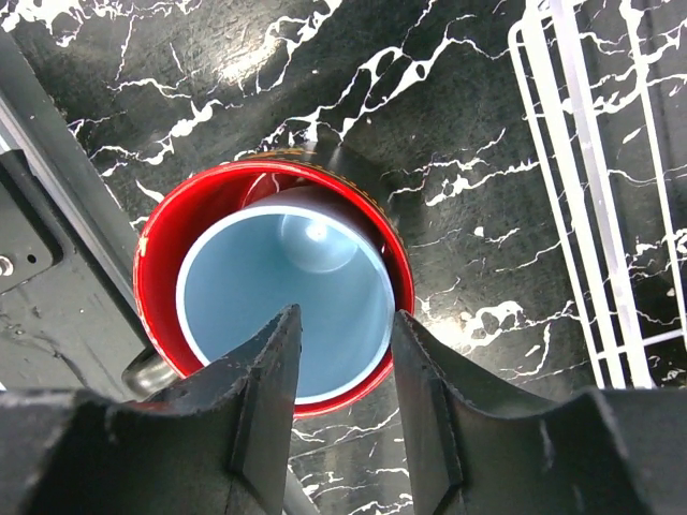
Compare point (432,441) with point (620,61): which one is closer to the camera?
Point (432,441) is nearer the lens.
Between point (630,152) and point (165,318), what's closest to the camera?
That would be point (165,318).
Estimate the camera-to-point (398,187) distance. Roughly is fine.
The depth is 248 mm.
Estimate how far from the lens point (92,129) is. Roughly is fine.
Roughly 249 mm from the viewpoint.
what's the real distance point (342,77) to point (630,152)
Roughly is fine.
About 166 mm.
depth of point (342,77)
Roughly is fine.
Roughly 230 mm from the viewpoint.
